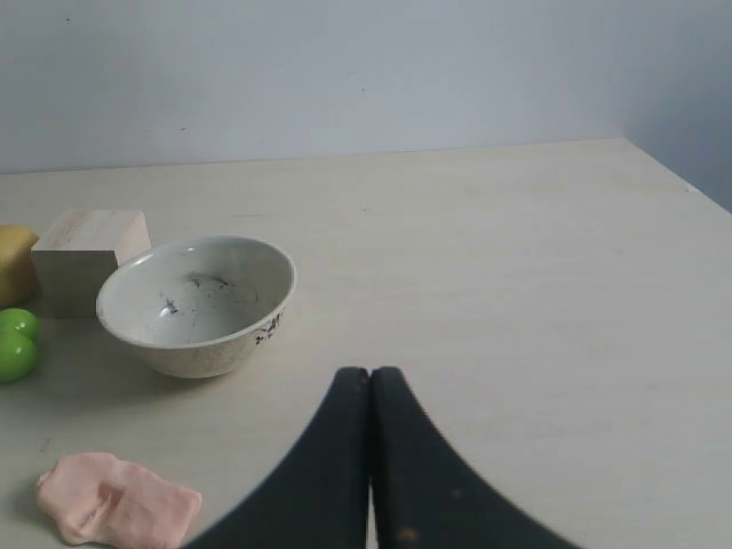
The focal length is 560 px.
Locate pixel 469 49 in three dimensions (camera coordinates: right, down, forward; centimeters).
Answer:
(11.7, -22.7, 63.2)

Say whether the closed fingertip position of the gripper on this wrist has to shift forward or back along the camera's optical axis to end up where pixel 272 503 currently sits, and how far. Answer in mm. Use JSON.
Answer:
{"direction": "back", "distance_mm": 51}

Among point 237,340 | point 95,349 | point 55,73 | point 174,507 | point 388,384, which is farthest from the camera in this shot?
point 55,73

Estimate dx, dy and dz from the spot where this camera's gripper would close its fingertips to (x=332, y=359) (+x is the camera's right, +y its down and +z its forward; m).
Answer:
(-0.024, 0.039, 0.267)

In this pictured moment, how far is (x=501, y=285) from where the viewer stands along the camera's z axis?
1.506 ft

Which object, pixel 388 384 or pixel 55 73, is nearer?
pixel 388 384

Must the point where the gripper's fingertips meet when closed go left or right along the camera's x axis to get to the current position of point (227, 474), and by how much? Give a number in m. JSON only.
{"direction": "left", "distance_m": 0.077}

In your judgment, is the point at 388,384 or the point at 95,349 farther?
the point at 95,349

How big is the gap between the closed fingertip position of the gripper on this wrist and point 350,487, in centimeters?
4.7

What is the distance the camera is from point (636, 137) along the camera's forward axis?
28.39 inches

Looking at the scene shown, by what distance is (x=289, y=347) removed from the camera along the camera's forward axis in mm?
398

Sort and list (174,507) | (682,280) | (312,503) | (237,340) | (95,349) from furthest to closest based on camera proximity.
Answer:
(682,280) > (95,349) > (237,340) > (174,507) > (312,503)

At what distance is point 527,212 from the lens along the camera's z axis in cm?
56.3

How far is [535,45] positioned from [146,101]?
0.436 metres

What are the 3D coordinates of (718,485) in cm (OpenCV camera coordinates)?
(18.9, 12.4, 30.2)

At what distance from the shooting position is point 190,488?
0.996 ft

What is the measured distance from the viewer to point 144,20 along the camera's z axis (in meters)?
0.575

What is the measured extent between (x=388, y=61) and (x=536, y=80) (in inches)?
7.02

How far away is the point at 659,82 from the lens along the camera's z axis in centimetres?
68.2

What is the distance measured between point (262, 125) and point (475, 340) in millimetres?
382

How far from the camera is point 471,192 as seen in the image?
600mm

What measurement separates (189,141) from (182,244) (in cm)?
27.3

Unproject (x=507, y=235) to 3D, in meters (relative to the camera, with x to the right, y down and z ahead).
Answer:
(0.133, -0.017, 0.525)

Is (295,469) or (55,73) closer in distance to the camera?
(295,469)

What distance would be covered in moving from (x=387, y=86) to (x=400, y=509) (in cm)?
61.7

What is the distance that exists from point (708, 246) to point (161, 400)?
469 mm

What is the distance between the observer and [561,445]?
325mm
